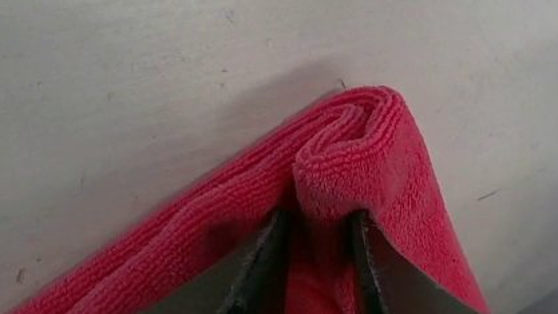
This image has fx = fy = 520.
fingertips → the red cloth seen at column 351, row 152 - 2.2 cm
